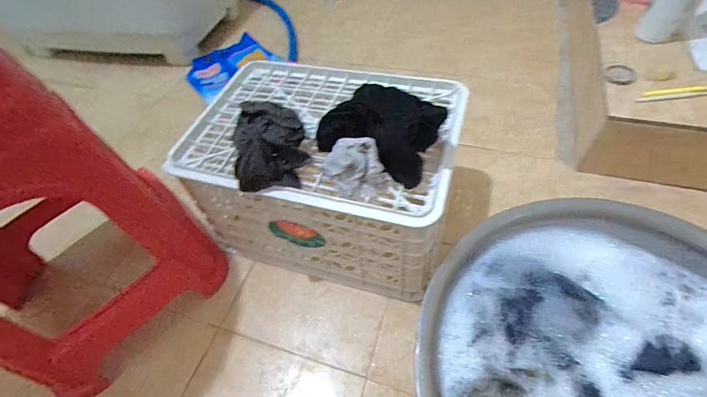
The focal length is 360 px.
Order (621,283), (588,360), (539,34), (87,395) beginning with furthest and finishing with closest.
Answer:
(539,34), (87,395), (621,283), (588,360)

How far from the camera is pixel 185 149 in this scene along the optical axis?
64.5 centimetres

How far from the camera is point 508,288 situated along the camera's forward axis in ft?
1.790

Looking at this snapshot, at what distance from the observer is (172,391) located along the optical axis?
660mm

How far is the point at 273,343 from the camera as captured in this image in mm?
687

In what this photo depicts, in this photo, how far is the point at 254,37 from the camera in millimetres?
1355

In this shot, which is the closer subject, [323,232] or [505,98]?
[323,232]

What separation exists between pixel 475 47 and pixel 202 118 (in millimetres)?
966

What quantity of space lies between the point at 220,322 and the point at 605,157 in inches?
35.71

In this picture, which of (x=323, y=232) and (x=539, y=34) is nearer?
(x=323, y=232)

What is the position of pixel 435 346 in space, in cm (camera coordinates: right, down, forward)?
(11.6, 20.8, 50.7)

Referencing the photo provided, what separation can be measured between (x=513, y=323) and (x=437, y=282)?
12.0 cm

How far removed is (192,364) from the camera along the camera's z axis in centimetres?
67.7

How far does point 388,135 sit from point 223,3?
3.992ft

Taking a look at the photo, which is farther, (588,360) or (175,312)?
(175,312)

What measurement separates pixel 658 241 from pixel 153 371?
923 mm

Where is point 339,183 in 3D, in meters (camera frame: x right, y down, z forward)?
(-0.022, -0.023, 0.546)

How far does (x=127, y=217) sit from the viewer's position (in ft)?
2.066

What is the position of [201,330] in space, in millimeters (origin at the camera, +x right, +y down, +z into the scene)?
(-300, 261, 711)

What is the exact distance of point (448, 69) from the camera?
1161 mm

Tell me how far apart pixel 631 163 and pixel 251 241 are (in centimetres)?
86.1

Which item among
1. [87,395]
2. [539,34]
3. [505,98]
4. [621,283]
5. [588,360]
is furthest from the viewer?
[539,34]

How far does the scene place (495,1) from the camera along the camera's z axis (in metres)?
1.444
